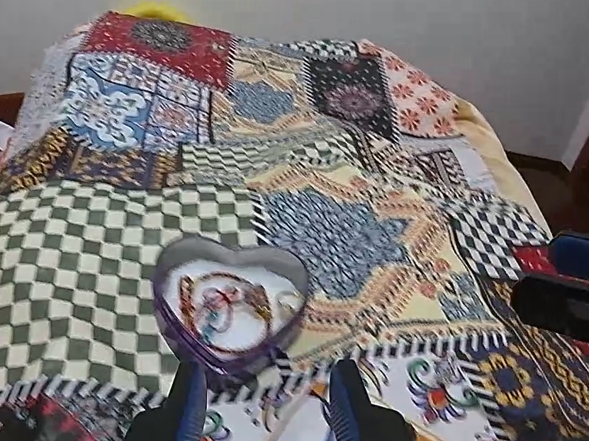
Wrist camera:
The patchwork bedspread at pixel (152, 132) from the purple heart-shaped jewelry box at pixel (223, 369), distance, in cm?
Roughly 36.8 centimeters in a straight line.
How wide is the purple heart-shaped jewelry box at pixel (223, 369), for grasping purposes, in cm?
It's about 8.9 centimeters across.
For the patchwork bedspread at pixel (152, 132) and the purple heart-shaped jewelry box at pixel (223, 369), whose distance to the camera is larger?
The patchwork bedspread is farther.
